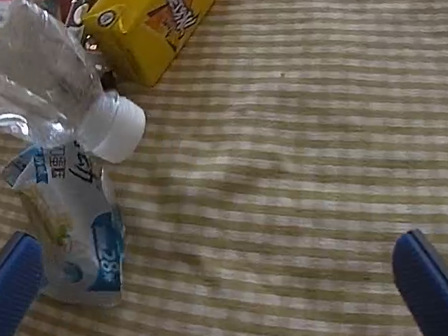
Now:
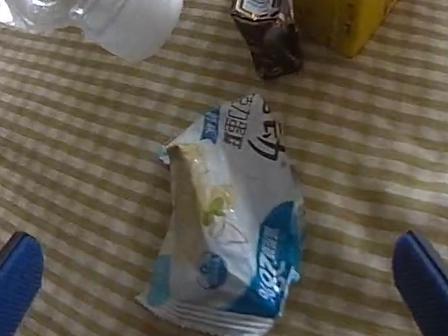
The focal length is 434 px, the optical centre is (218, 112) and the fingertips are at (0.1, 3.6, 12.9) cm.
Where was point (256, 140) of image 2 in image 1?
[75, 168]
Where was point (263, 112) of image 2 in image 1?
[75, 146]
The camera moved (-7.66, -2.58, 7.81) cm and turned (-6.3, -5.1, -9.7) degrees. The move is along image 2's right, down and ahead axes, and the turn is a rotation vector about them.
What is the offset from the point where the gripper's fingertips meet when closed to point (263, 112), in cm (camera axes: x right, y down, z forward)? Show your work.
Same point in image 1: (75, 146)
Lens distortion: small
Corrected for the turn = (75, 146) rotated by (6.3, 5.1, 9.7) degrees = (117, 77)
Parallax in x = 117 - 263 = -146 px
Pixels from centre = 117 - 218 = -101 px
Depth = (focal length * move right - pixels from centre * move ahead) / parallax = (434 * (-7.66) - (-101) * 7.81) / (-146) = (-3324.44 - (-788.81)) / (-146) = -2535.63 / (-146) = 17.4 cm
Right of the camera = (x - centre x) * depth / focal length = (263 - 218) * 17.4 / 434 = 1.8 cm
Down from the camera = (y - centre y) * depth / focal length = (112 - 112) * 17.4 / 434 = 0.0 cm
From the fingertips = (right, down, depth) - fingertips = (1.8, 0.0, 17.4) - (0.1, 3.6, 12.9) = (1.7, -3.6, 4.5) cm
Would the fingertips close on that exact spot? no
